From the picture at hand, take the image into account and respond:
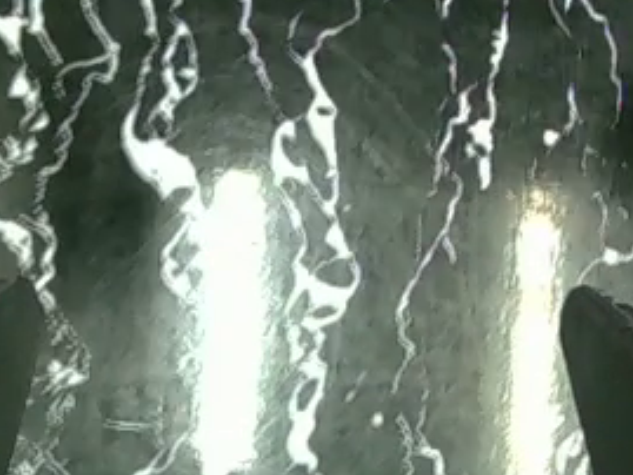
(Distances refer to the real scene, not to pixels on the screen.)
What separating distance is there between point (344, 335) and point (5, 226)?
131 mm

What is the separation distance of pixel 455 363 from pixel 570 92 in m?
0.12

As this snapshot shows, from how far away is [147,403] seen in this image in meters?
0.34

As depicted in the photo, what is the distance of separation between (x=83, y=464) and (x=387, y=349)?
0.12m

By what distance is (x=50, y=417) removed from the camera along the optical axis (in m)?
0.33

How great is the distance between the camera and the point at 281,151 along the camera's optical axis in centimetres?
34.2

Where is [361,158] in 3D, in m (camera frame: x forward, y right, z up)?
(0.351, 0.017, 0.030)

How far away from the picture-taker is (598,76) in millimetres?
378

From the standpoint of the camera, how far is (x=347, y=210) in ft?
1.15

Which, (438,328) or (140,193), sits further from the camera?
(438,328)

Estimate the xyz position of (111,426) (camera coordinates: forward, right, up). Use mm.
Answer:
(333, -74, -68)

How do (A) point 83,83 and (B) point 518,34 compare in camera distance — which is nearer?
(A) point 83,83

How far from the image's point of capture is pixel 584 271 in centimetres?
38.4

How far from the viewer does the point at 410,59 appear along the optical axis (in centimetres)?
35.3

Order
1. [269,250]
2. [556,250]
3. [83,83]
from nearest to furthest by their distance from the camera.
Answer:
1. [83,83]
2. [269,250]
3. [556,250]

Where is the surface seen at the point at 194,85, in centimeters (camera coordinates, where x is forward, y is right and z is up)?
(33.0, -4.4, 5.5)

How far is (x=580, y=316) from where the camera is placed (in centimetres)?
14.3

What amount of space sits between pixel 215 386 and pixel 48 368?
6.0cm

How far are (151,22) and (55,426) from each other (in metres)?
0.15

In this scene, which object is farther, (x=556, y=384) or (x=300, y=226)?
(x=556, y=384)

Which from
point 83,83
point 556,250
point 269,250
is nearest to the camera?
point 83,83

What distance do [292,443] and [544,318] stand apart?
115 mm

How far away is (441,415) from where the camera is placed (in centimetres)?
37.1
